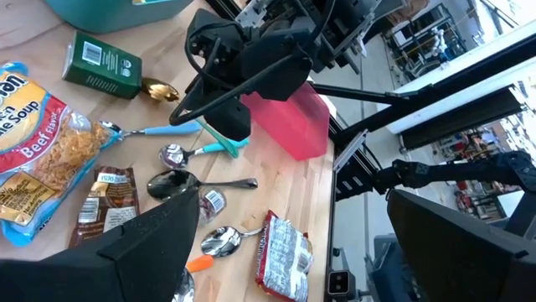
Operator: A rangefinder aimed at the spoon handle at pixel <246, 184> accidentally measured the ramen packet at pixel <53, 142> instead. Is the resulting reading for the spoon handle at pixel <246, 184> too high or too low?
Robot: too low
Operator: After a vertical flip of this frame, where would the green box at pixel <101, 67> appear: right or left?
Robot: left
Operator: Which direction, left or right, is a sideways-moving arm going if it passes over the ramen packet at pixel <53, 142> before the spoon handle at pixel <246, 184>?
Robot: right
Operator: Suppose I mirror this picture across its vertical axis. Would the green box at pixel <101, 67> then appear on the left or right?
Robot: right
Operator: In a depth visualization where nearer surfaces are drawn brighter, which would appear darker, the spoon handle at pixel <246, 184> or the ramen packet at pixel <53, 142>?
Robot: the spoon handle
